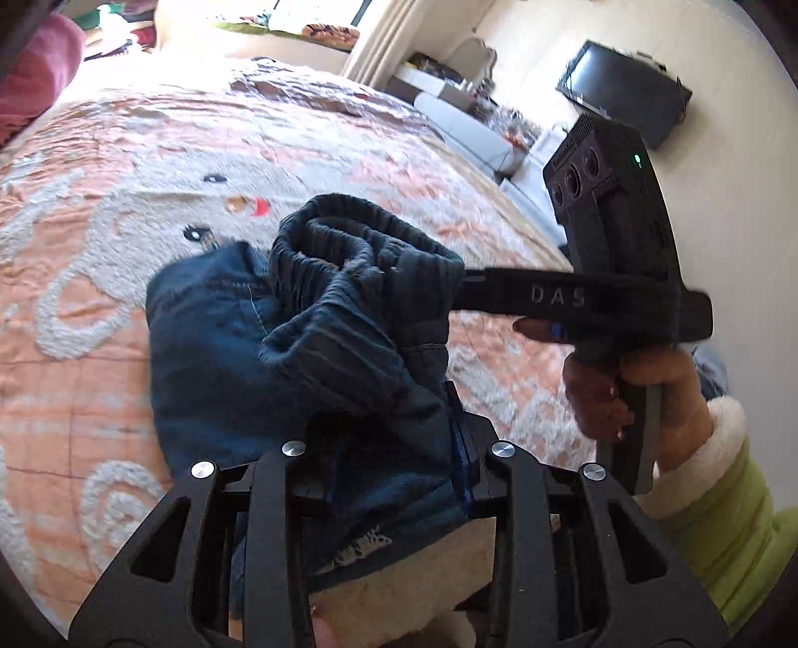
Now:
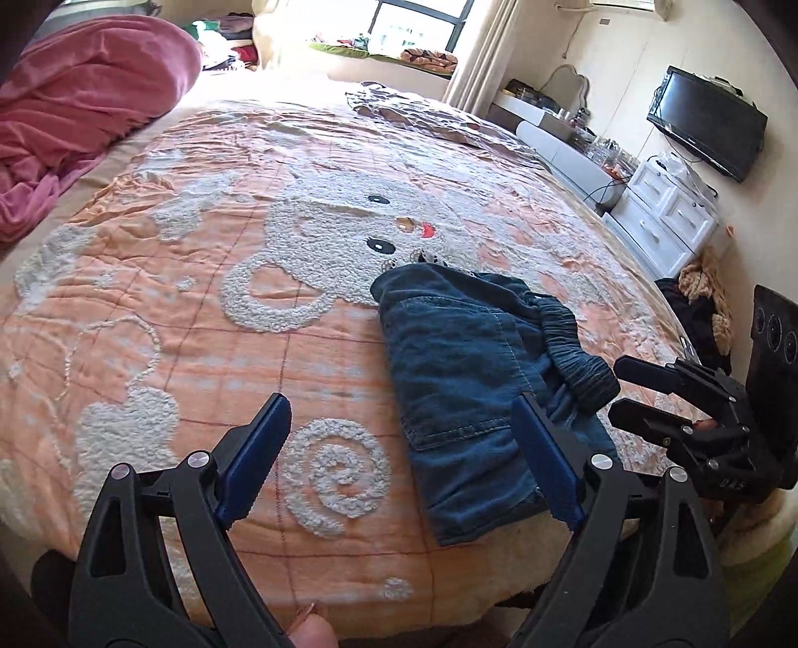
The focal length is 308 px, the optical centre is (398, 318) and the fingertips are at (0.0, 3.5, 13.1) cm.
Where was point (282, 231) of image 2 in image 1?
[100, 233]
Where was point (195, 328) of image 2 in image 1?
[13, 363]
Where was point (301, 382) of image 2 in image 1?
[90, 417]
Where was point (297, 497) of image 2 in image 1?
[98, 552]
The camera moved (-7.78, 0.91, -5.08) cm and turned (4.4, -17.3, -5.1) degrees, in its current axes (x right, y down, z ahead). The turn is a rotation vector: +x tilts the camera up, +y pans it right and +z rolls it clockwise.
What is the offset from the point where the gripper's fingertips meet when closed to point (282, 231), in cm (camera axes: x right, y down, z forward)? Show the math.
Match in image 1: (100, 233)
Lens distortion: too large to triangulate
Estimated depth: about 29.8 cm
Right of the camera: about -12.2 cm
Down from the camera: about -9.1 cm
From the fingertips = (right, down, depth) - fingertips = (-12.2, -9.1, 29.8) - (0.0, 3.5, 13.1) = (-12.2, -12.6, 16.7) cm
Between the fingers? no
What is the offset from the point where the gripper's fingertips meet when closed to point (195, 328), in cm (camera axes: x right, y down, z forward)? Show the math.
Match in image 1: (13, 363)
Lens distortion: large, but it mostly cancels out here
With the camera's turn undone = (13, 363) rotated by (-4.4, 17.3, 5.1) degrees = (185, 350)
Disparity in y = 350 - 328 = 22 px
Pixels from centre = 350 - 318 = 32 px
Depth = (focal length * move down - pixels from centre * move ahead) / disparity = (308 * 0.91 - 32 * (-5.08)) / 22 = (280.28 - (-162.56)) / 22 = 442.84 / 22 = 20.1 cm
Right of the camera: about -15.7 cm
Down from the camera: about 0.8 cm
From the fingertips = (right, down, depth) - fingertips = (-15.7, 0.8, 20.1) - (0.0, 3.5, 13.1) = (-15.7, -2.7, 7.0) cm
Between the fingers? no
